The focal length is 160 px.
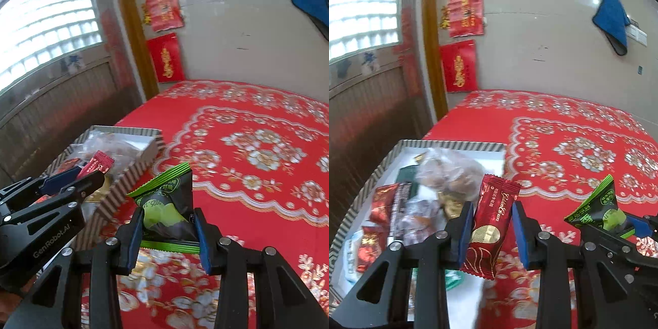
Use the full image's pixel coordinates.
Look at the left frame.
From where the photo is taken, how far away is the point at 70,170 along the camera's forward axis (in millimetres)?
154

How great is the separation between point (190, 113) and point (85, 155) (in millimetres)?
278

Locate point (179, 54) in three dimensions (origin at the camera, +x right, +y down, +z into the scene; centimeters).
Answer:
(6.7, -51.3, 59.2)

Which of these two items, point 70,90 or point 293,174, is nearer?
point 293,174

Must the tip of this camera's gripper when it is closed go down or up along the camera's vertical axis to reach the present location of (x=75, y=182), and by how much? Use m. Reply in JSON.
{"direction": "up", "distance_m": 0.026}

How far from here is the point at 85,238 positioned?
0.556 feet

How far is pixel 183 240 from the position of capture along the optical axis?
0.295 feet

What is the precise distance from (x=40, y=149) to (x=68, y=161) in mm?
240

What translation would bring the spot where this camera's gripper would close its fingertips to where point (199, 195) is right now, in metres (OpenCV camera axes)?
(0.044, 0.001, 0.081)

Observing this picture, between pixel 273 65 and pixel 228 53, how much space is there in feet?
0.632

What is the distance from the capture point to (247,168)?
0.222 metres

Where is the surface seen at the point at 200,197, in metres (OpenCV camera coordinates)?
(0.049, 0.045, 0.205)

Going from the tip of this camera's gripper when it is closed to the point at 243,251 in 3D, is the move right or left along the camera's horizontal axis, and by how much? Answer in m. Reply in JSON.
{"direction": "right", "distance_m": 0.036}

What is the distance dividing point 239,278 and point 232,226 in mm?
131

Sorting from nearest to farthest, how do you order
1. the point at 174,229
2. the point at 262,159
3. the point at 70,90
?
1. the point at 174,229
2. the point at 262,159
3. the point at 70,90

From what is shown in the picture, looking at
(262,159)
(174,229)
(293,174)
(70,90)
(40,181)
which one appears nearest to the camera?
(174,229)

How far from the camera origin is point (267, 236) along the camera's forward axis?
0.462ft

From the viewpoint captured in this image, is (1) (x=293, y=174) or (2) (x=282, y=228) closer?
(2) (x=282, y=228)

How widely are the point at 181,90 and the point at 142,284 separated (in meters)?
0.601

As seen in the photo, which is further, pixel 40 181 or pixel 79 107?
pixel 79 107

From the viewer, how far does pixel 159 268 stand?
0.147 metres

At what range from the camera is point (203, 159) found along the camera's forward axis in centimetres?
25.6

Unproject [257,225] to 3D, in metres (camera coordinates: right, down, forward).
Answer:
(0.113, 0.073, 0.155)

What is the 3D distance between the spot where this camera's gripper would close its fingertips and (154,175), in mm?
131

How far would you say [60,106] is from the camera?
0.450 meters

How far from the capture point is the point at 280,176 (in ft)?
0.635

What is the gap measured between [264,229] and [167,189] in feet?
0.456
